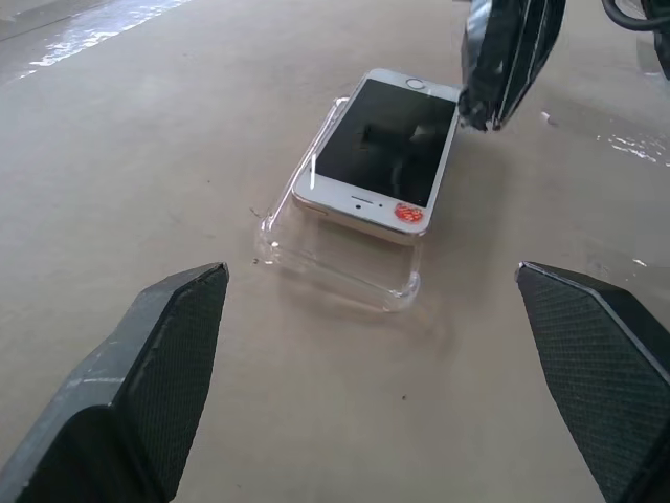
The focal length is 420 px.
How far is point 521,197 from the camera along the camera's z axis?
205 millimetres

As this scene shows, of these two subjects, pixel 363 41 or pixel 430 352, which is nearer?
pixel 430 352

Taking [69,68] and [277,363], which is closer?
[277,363]

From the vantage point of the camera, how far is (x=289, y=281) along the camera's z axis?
0.157 meters

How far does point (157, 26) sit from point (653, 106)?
1.133 ft

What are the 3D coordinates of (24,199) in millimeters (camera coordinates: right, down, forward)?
(-126, -22, 165)

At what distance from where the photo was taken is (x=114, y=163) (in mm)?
185

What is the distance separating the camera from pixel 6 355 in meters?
0.125

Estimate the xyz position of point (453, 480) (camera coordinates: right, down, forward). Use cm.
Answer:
(3.3, 6.3, 11.5)

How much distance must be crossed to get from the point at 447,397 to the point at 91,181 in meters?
0.167

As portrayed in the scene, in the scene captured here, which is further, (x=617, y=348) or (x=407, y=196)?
(x=407, y=196)

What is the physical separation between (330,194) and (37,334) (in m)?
0.111

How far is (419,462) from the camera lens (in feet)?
0.387

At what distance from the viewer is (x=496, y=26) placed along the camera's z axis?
14.5 centimetres

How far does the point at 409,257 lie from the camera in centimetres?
17.2

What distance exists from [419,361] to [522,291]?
51mm

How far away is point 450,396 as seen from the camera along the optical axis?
13.3cm
